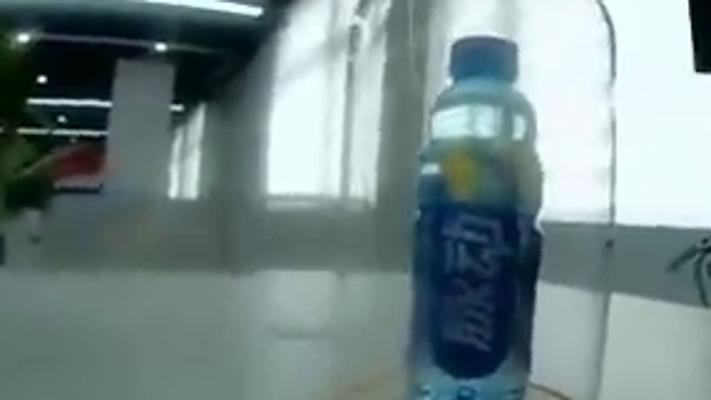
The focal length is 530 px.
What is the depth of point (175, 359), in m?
0.41
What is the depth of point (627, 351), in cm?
51.7
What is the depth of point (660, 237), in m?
1.34
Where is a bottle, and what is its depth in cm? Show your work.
Position in the image: (481, 180)
Opposite edges: (416, 226), (538, 231)
Size in pixels = √((538 − 416)² + (231 − 226)²) = 122 px
True size ≈ 6.4 cm
Distance = focal length × true size ÷ size in pixels = 530 × 6.4 ÷ 122 = 27.8 cm
